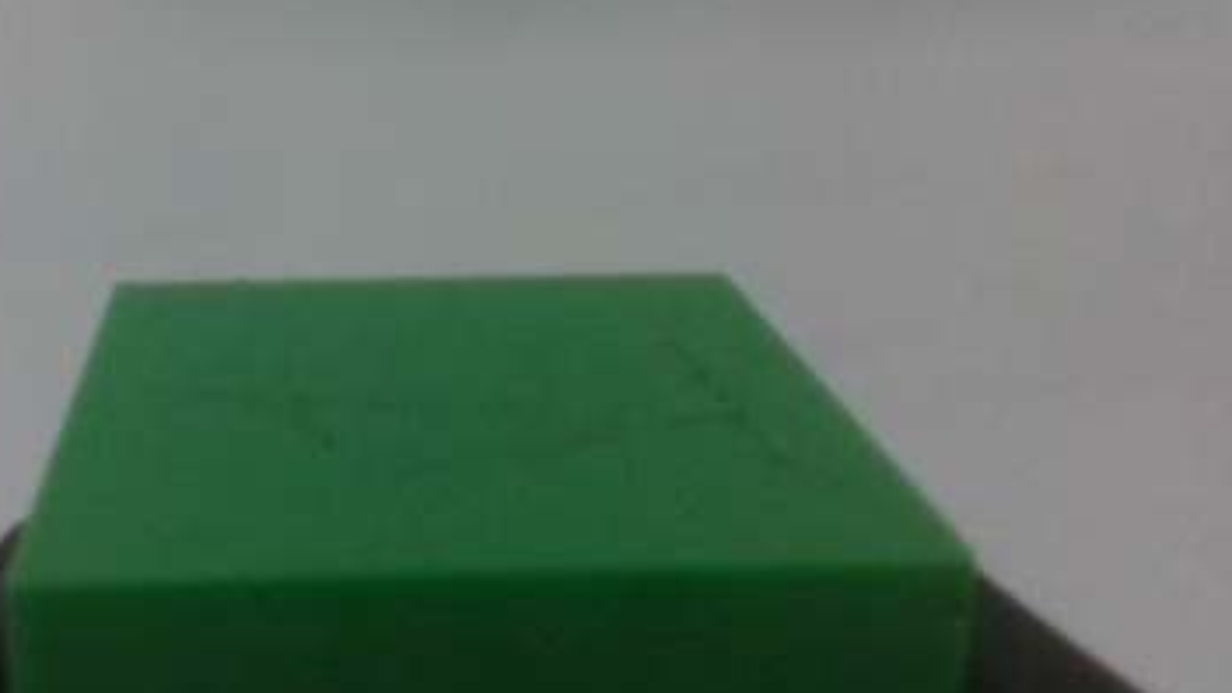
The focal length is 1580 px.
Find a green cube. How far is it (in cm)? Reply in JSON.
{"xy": [484, 575], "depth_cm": 9.0}
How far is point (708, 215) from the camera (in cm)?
20.7
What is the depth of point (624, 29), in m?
0.201
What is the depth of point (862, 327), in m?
0.212
